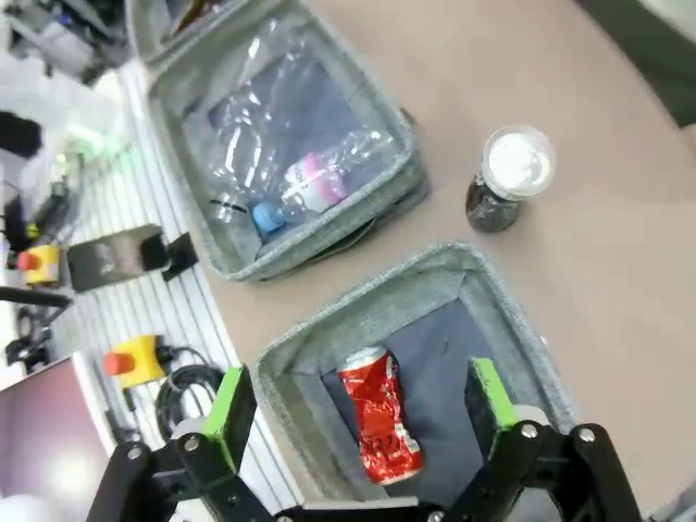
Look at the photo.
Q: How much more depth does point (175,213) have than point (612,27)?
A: 282 mm
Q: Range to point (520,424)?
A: 97 mm
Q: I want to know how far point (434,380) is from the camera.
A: 365 mm
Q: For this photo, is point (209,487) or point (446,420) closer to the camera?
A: point (209,487)
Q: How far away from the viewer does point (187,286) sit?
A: 615 mm
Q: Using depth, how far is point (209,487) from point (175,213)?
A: 643 mm
